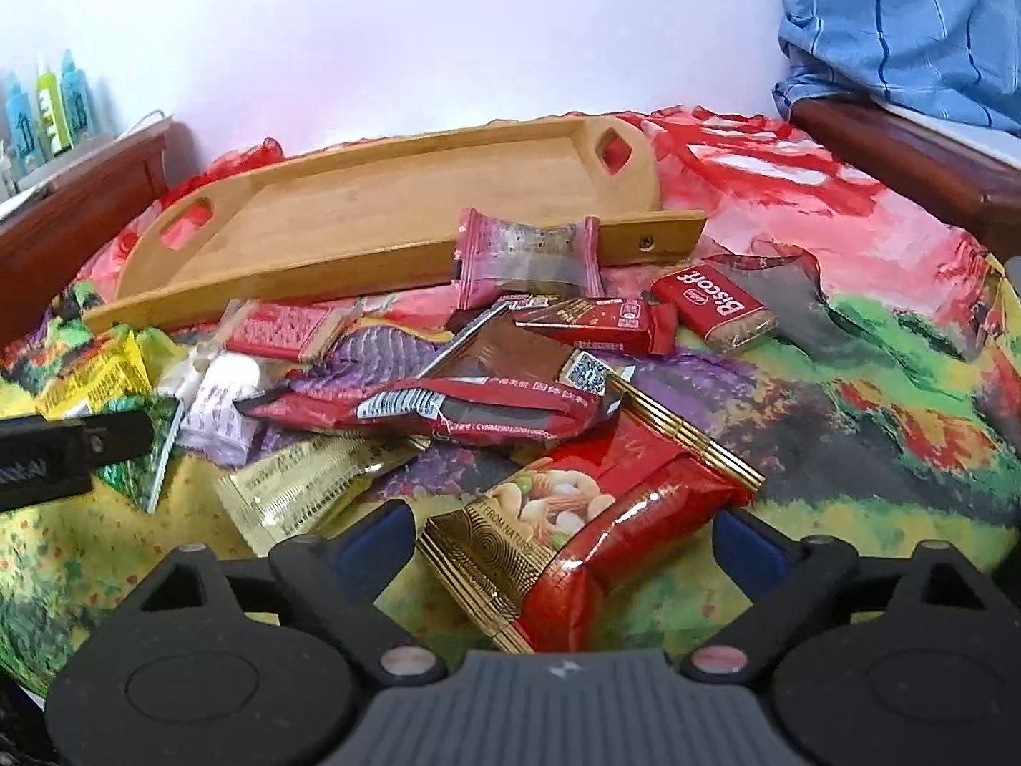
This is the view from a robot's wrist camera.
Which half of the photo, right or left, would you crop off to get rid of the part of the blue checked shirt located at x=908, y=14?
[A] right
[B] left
[A]
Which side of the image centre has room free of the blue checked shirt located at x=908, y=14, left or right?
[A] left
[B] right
[A]
